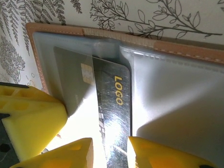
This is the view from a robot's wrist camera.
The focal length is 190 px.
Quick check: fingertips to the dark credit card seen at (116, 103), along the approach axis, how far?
0.9 centimeters
